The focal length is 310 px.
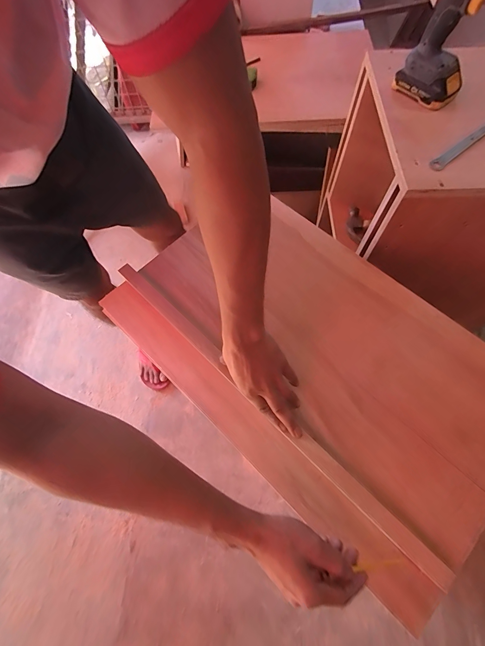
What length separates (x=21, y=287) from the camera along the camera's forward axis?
4.956ft

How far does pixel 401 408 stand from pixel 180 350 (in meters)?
0.39

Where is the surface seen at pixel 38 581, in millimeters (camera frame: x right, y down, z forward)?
(-622, 789, 935)

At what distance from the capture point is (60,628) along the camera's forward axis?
0.86 metres

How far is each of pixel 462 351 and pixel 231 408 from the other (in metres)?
0.41

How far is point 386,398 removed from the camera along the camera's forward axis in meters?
0.51

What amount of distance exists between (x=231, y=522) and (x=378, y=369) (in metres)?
0.34

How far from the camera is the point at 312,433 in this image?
0.49 m

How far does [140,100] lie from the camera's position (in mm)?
1529

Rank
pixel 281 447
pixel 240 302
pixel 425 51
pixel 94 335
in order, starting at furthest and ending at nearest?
pixel 94 335
pixel 425 51
pixel 281 447
pixel 240 302

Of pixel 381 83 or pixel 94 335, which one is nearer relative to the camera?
pixel 381 83

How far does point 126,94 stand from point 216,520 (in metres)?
1.87

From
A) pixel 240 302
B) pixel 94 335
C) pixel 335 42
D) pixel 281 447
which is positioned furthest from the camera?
pixel 94 335

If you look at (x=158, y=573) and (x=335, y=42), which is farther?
(x=335, y=42)

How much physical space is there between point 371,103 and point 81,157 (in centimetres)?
63.4

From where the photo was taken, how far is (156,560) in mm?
895

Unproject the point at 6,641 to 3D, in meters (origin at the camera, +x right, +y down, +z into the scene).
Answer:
(-0.674, 0.912, 0.876)

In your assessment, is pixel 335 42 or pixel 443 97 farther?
pixel 335 42

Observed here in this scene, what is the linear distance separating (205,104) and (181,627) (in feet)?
3.88

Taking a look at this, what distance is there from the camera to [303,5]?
40.70 inches

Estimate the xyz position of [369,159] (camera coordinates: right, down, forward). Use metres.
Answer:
(0.335, -0.431, 0.806)

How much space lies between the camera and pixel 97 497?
0.29 meters

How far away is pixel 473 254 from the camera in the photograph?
2.234 ft
